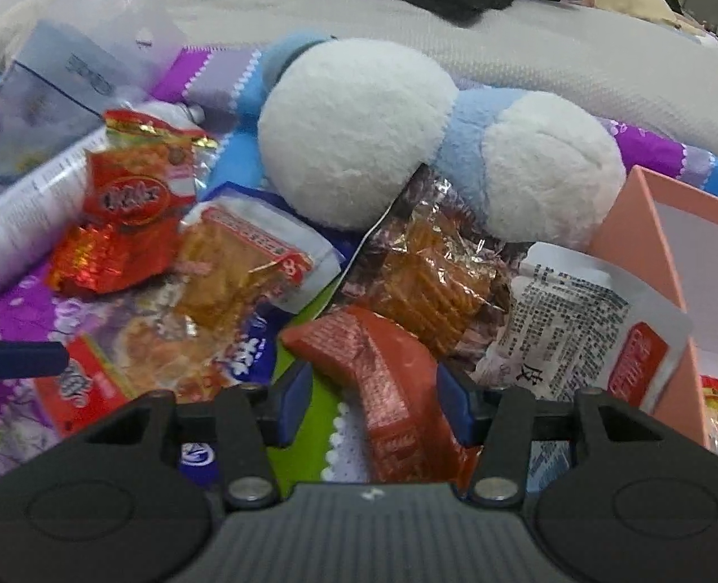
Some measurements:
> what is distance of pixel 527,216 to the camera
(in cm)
19.0 cm
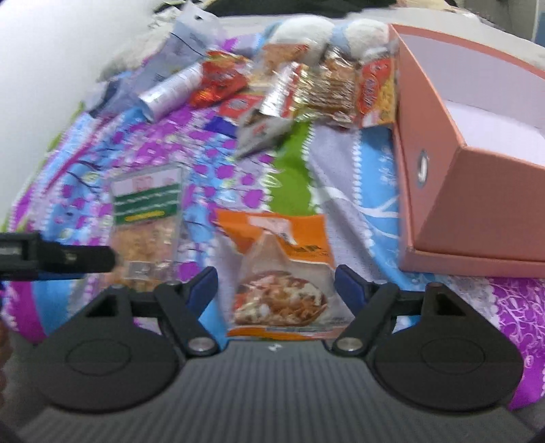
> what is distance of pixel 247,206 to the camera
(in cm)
23.2 cm
